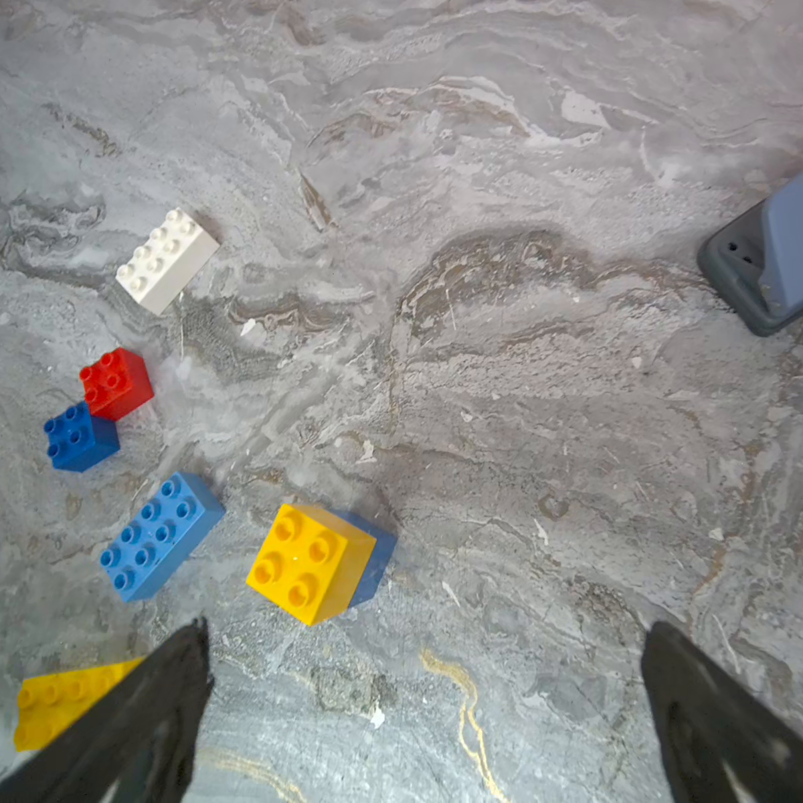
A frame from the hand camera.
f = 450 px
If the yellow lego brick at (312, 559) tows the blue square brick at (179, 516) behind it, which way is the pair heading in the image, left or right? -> Right.
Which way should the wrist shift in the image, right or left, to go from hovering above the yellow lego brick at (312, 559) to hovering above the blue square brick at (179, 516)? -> Left.
